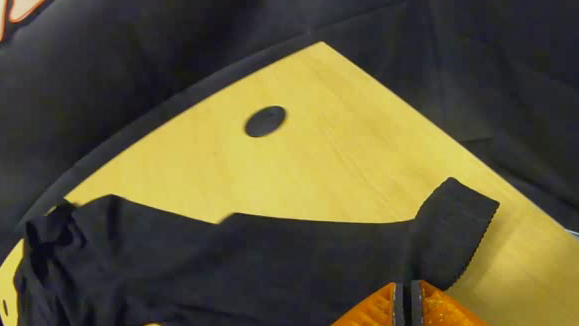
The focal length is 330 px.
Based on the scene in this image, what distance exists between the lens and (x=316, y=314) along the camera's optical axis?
0.665 feet

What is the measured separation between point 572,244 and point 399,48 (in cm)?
78.5

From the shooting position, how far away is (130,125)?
661mm

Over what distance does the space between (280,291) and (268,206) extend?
93 millimetres

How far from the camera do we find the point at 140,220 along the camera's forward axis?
0.353 m

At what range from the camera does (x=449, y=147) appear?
0.261m

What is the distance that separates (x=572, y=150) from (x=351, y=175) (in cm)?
68.9

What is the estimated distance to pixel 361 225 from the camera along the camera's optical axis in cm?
24.0

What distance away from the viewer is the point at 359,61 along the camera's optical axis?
2.604ft

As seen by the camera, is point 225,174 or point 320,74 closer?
point 225,174

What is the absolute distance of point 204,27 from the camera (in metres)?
0.596

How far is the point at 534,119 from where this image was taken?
64.4cm

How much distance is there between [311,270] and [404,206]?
0.090 m

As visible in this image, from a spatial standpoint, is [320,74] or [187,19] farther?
[187,19]

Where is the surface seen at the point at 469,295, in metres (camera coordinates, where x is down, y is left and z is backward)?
(0.095, -0.106, -0.167)

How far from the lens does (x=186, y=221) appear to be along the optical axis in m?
0.323

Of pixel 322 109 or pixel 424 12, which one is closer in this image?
pixel 322 109

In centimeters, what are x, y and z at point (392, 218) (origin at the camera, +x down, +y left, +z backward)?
(4.7, -7.7, -23.6)

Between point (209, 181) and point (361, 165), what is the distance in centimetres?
16.8

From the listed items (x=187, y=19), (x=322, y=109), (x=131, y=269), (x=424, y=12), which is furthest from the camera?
(x=424, y=12)

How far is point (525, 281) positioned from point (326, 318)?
0.134m

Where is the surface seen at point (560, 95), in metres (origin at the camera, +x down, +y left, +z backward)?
(-0.182, -0.569, -0.523)

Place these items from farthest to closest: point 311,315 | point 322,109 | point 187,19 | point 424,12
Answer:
1. point 424,12
2. point 187,19
3. point 322,109
4. point 311,315
